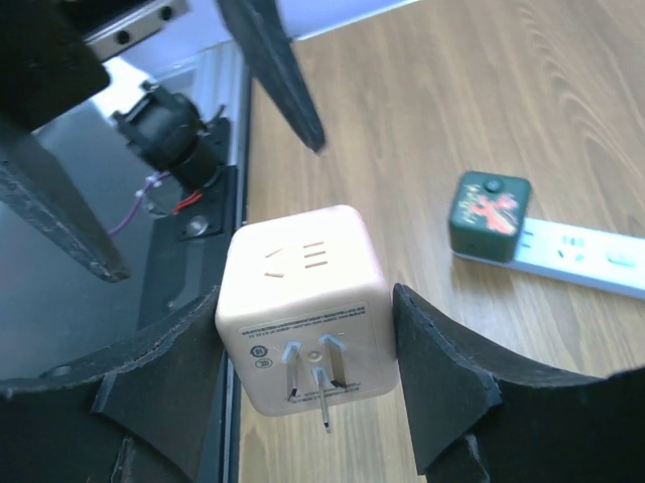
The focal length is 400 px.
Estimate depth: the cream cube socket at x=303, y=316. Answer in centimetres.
12.4 cm
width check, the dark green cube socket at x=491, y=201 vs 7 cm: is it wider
Nope
